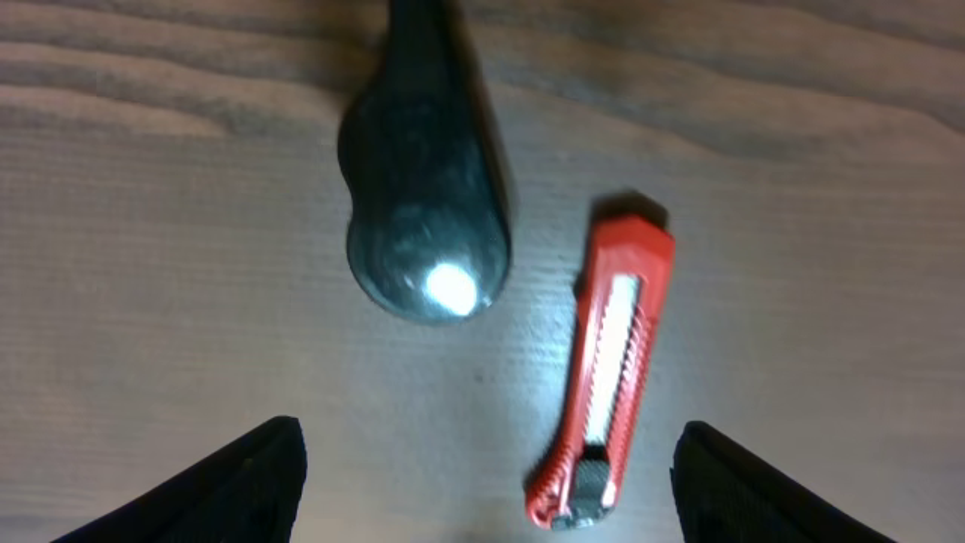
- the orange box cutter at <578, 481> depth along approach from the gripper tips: 6.8 centimeters
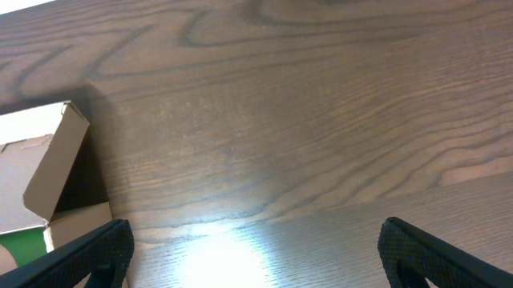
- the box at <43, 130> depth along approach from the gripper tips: 22.3 centimeters
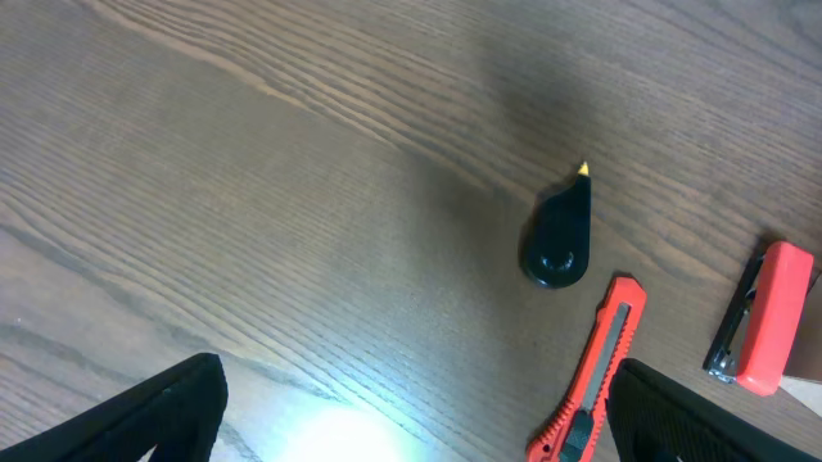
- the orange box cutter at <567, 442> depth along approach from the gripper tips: 11.4 centimeters
